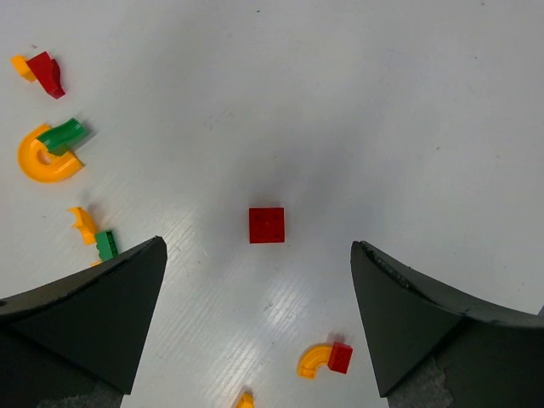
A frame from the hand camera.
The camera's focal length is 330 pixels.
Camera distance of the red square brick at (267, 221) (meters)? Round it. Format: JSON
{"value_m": 0.30}

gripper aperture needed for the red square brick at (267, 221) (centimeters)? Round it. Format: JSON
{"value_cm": 3}

